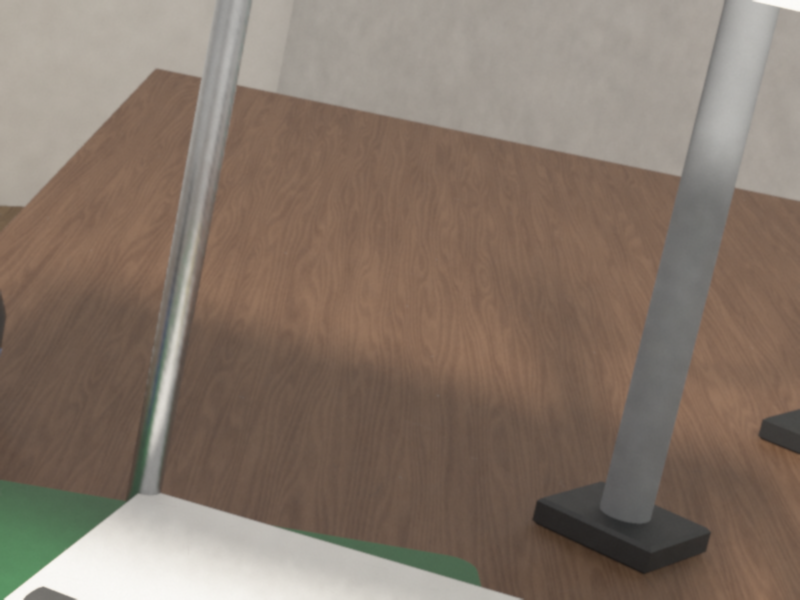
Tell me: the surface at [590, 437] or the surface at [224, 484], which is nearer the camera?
the surface at [224, 484]
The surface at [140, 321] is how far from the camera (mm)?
approximately 1226mm
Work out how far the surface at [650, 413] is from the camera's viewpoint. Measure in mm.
approximately 997mm
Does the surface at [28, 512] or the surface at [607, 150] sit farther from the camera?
the surface at [607, 150]
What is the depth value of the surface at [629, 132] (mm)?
approximately 3801mm
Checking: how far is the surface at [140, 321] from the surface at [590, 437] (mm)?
approximately 285mm
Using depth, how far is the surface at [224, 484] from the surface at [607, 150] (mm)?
approximately 2926mm
